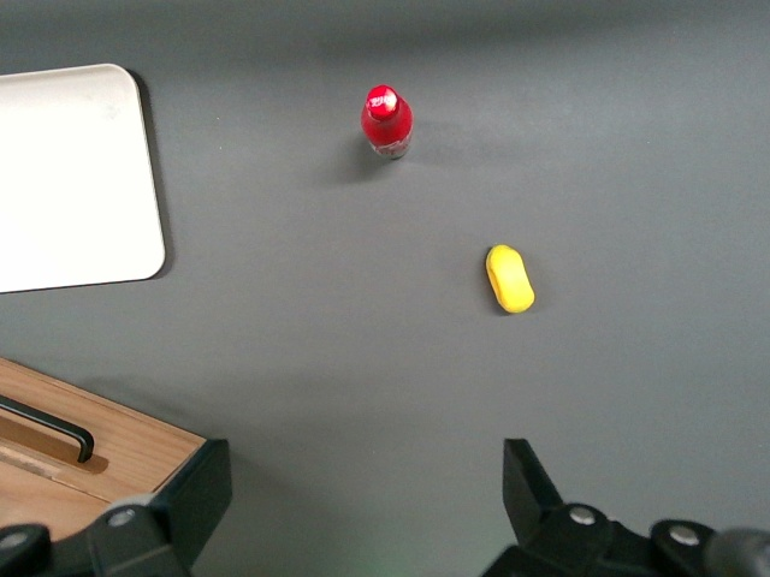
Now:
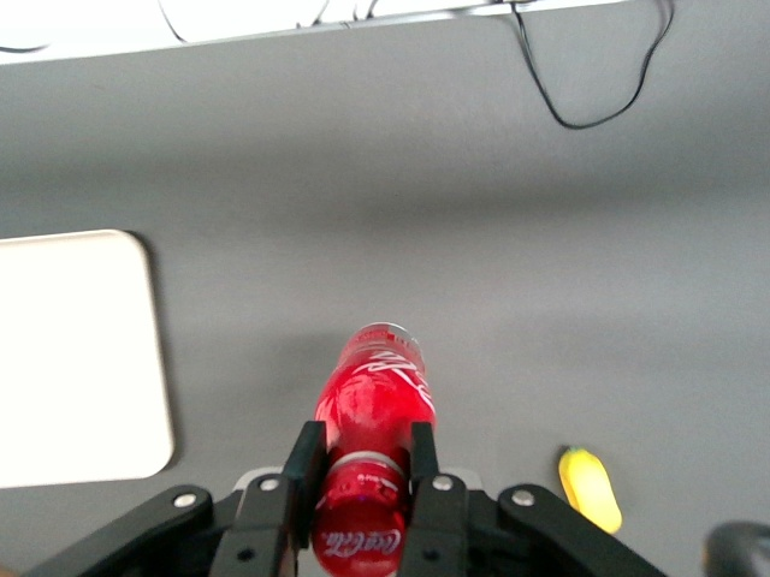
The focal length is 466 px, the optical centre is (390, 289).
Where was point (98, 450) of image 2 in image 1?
[103, 260]
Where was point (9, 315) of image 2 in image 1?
[25, 144]
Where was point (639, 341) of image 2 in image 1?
[554, 156]
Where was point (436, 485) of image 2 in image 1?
on the gripper
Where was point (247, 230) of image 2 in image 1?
[223, 65]
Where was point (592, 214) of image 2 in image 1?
[512, 45]
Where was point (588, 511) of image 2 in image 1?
[506, 292]
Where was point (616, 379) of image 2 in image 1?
[535, 189]
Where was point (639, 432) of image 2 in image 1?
[556, 235]
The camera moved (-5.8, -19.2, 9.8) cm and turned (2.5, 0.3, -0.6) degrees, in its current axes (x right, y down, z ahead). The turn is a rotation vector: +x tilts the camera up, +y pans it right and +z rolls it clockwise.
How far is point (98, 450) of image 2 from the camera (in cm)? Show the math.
Match in image 1: (103, 260)
Lens distortion: small
With the camera's turn undone = (103, 260) rotated by (-2.5, -0.3, 0.6) degrees = (100, 277)
Shift in y = 277 − 450 = -173 px
Pixels from centre = 277 − 289 = -12 px
Depth = (focal length × move down − pixels from centre × move ahead) ÷ shift = (466 × (-19.2) − (-12) × 9.8) ÷ (-173) = (-8947.2 − (-117.6)) ÷ (-173) = -8829.6 ÷ (-173) = 51.0 cm
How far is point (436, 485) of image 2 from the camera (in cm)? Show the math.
Match in image 1: it moves with the camera, so can't triangulate
Depth by eye ≈ 10.8 cm
